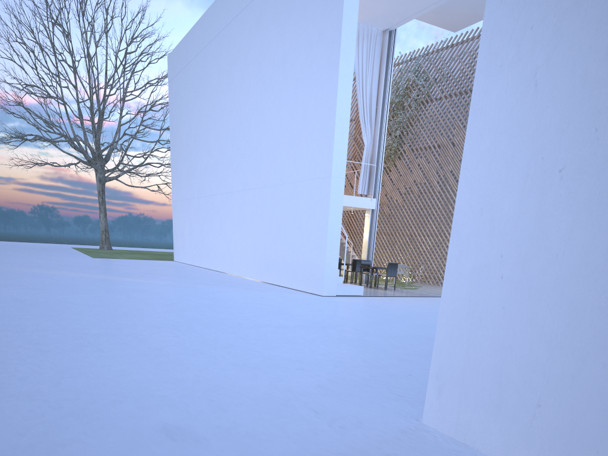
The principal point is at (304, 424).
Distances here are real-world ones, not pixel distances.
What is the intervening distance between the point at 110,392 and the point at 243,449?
80 centimetres

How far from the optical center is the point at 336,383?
2382mm

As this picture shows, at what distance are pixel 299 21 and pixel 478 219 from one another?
6.21m

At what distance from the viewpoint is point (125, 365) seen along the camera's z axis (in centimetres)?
247

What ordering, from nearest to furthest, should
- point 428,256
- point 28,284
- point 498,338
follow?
point 498,338 → point 28,284 → point 428,256

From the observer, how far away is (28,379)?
7.03 ft

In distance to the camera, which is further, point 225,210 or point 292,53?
point 225,210

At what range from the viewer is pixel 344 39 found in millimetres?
5328

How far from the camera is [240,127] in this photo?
790cm

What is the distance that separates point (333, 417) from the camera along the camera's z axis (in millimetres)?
1906

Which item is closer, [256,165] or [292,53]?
[292,53]

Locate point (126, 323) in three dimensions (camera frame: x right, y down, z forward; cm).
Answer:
(-130, -74, 358)

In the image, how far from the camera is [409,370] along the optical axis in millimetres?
2732

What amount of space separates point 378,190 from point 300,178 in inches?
91.0

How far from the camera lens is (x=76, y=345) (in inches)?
111

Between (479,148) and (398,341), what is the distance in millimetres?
2063

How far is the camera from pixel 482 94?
150cm

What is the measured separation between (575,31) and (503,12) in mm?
278

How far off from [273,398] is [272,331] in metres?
1.65

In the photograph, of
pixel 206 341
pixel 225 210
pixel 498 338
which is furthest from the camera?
pixel 225 210

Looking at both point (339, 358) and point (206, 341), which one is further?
point (206, 341)

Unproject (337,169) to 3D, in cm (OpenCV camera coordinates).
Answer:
(40, -302, 579)

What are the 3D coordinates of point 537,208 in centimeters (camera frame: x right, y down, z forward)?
(66, -61, 138)
